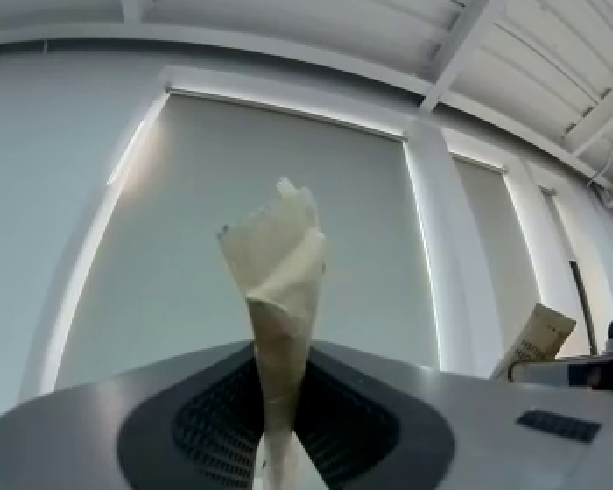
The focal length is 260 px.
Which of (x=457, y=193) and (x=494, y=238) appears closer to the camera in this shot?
(x=457, y=193)

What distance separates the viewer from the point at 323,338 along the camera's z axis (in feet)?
3.559

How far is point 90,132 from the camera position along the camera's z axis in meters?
0.936

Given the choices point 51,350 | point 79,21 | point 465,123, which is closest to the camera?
point 51,350

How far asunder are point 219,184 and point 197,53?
3.234 feet

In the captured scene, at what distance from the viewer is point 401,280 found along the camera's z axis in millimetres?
1328

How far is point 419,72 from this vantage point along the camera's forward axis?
160.6 cm

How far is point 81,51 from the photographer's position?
111.9 centimetres

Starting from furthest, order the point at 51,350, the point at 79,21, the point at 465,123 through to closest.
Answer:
1. the point at 465,123
2. the point at 79,21
3. the point at 51,350

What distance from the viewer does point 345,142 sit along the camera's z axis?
5.319 feet

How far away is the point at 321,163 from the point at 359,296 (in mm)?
770

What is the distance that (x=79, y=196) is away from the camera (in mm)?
814

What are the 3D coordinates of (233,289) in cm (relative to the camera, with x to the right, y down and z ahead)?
(-29.1, 18.5, 104.4)

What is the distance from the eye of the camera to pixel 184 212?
1.104 meters

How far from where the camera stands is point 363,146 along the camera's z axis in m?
1.658

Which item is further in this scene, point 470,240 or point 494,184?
point 494,184

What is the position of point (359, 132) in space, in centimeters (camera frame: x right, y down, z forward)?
(37.9, -76.9, 170.6)

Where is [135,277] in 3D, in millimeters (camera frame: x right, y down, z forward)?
(-670, 143, 928)

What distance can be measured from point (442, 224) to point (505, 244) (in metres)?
0.763

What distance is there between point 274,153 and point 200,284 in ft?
2.695

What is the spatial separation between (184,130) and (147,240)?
688 millimetres

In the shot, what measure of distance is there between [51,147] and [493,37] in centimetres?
275.7

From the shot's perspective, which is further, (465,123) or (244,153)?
(465,123)
